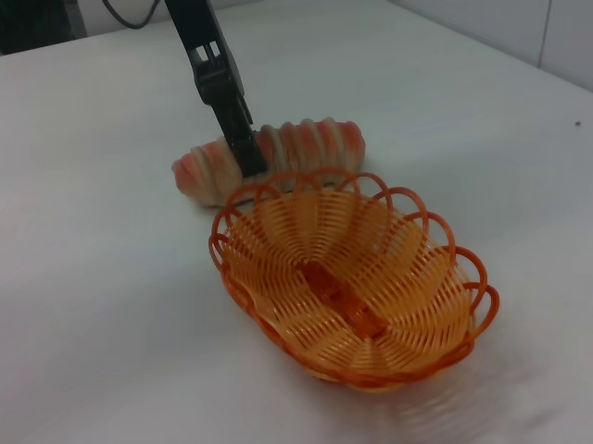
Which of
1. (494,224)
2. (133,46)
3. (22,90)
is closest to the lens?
(494,224)

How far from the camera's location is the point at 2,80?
68.1 centimetres

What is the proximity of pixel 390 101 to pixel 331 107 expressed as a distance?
59mm

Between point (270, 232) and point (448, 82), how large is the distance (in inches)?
12.31

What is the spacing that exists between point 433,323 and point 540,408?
0.203ft

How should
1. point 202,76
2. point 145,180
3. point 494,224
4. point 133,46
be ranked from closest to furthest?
point 202,76 → point 494,224 → point 145,180 → point 133,46

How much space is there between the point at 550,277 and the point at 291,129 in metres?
0.21

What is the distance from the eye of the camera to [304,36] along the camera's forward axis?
725 mm

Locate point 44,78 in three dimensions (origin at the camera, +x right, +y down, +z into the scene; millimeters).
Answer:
(-307, -173, 673)

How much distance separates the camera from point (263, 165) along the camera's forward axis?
1.271ft

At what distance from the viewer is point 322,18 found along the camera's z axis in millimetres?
776

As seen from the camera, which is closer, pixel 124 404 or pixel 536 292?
pixel 124 404

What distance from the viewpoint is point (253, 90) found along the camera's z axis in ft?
1.97

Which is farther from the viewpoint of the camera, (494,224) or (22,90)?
(22,90)

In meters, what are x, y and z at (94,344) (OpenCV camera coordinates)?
(-0.119, 0.069, 0.323)

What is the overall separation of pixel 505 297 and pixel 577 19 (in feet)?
1.13

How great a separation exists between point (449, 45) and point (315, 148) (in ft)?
1.08

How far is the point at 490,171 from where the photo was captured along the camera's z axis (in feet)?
1.43

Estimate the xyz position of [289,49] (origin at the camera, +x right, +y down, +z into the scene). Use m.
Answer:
(-0.016, -0.214, 0.691)

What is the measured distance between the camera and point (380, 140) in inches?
19.25

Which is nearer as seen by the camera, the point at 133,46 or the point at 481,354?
the point at 481,354

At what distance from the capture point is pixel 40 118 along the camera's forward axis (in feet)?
1.90

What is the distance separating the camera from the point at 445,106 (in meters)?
0.53
